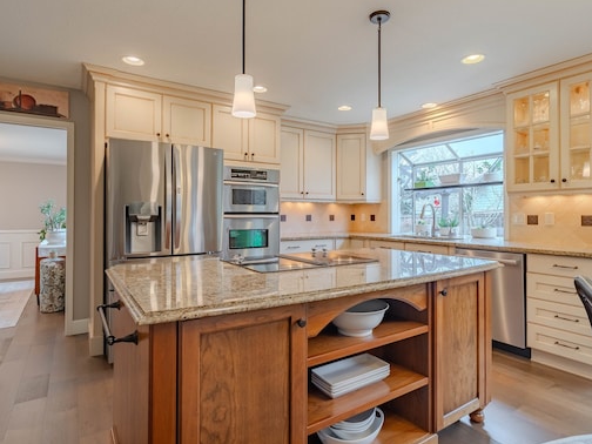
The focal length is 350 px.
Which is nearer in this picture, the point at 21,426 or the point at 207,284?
the point at 207,284

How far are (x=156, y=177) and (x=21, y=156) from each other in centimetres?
557

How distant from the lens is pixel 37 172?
7084 millimetres

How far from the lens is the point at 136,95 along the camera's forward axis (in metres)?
3.11

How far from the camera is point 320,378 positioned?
1579 mm

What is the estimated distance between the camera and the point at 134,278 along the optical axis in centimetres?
148

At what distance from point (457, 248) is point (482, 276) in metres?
1.38

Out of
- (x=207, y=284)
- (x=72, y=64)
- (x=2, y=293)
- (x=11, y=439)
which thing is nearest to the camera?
(x=207, y=284)

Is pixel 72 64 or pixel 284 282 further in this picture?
pixel 72 64

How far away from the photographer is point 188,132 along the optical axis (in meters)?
3.36

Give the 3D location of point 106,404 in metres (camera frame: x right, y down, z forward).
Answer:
(-1.18, 1.14, 2.27)

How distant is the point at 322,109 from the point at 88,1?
8.53 ft

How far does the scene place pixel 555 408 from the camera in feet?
7.05

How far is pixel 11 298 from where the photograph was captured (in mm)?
4980

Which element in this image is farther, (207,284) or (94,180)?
(94,180)

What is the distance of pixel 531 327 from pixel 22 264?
7859 mm

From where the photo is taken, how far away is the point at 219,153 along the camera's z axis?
10.6ft

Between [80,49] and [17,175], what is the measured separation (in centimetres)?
580

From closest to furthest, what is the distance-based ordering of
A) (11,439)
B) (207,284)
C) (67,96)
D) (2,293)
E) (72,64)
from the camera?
(207,284) → (11,439) → (72,64) → (67,96) → (2,293)

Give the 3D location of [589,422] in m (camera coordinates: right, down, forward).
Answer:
(1.64, 1.12, 1.99)

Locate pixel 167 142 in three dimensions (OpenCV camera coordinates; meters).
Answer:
(-1.18, -0.73, 3.24)

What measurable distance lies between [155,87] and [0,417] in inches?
103

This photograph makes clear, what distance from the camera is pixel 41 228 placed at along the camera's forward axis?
6.98 metres
